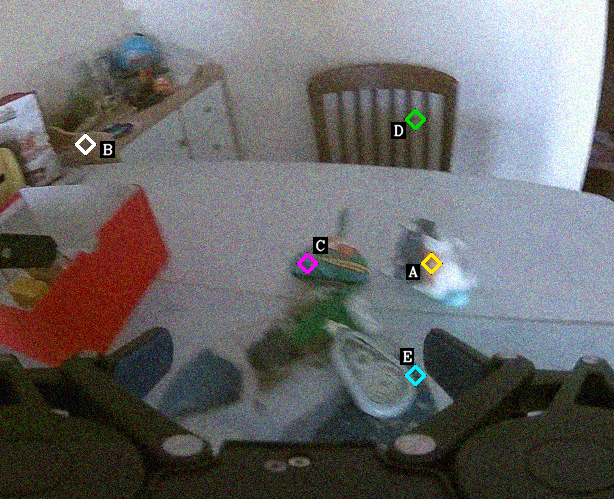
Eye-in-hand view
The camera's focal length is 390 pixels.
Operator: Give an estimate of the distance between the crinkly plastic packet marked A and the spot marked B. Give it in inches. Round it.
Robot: 31 in
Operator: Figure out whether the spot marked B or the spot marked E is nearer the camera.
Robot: the spot marked E
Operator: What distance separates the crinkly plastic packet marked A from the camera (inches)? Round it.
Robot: 14 in
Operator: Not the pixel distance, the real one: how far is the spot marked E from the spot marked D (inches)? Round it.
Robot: 38 in
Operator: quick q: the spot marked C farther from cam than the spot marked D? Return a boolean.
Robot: false
